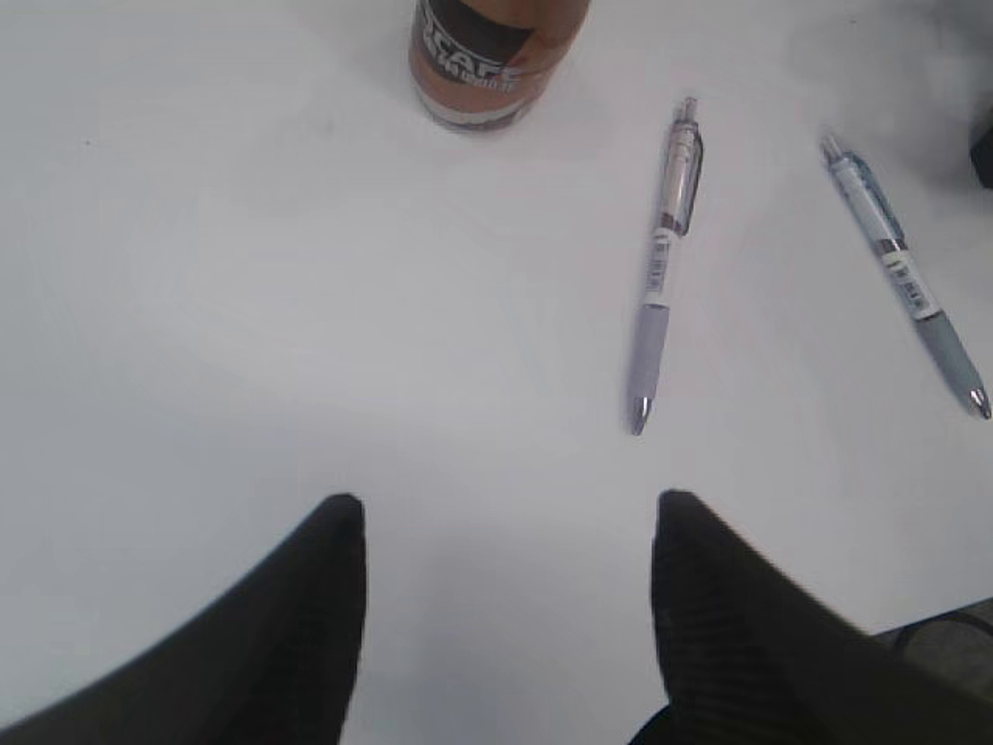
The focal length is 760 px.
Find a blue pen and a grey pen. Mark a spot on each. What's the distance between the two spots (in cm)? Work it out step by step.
Blue pen: at (908, 280), depth ≈ 33.8 cm
Grey pen: at (663, 264), depth ≈ 31.2 cm
Gap in the image plane ≈ 11.2 cm
Depth gap = 33.8 - 31.2 = 2.6 cm
Distance = √(gap in the image plane² + depth gap²) = √(11.2² + 2.6²) = 11.5 cm
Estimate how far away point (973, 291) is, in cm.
34.6
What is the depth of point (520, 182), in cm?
30.7
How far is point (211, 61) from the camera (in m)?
0.286
